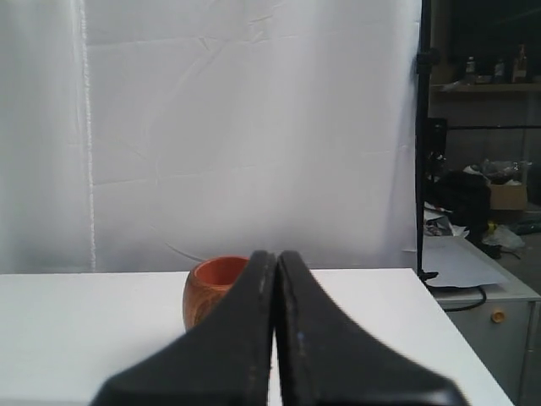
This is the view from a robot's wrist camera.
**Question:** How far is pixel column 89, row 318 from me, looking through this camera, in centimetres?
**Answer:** 60.2 centimetres

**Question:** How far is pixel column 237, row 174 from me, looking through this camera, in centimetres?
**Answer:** 80.3 centimetres

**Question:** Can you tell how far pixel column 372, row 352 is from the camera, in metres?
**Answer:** 0.066 metres

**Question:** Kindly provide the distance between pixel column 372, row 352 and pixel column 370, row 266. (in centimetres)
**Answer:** 81.8 centimetres

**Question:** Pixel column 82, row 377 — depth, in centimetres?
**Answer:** 47.5 centimetres

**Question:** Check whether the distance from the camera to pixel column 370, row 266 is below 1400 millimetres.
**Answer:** Yes

